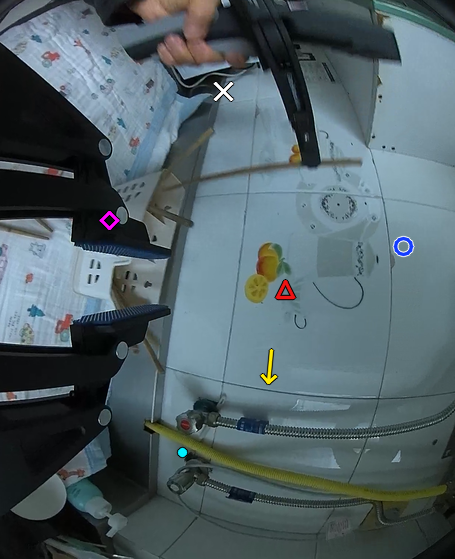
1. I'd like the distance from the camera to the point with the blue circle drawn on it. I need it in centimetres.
Around 28.5 cm.
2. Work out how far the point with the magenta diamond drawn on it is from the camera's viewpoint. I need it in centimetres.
Around 7.2 cm.
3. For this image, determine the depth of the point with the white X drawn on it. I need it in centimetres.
Around 51.1 cm.
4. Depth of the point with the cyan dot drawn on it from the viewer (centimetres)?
Around 32.1 cm.
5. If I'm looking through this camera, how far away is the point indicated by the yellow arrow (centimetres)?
Around 31.5 cm.
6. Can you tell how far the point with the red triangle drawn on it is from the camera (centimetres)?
Around 33.9 cm.
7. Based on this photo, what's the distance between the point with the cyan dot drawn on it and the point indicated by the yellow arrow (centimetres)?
Around 21.5 cm.
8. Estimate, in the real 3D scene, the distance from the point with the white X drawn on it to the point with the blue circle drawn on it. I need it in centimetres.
Around 63.8 cm.
